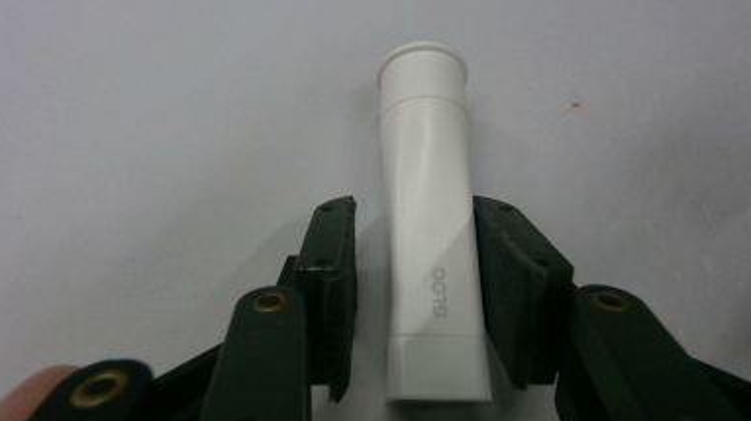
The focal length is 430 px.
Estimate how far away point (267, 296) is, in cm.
6.9
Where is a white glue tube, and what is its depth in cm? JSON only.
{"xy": [438, 361], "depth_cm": 7.4}
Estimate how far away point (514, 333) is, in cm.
7.4
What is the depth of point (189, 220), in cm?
12.2
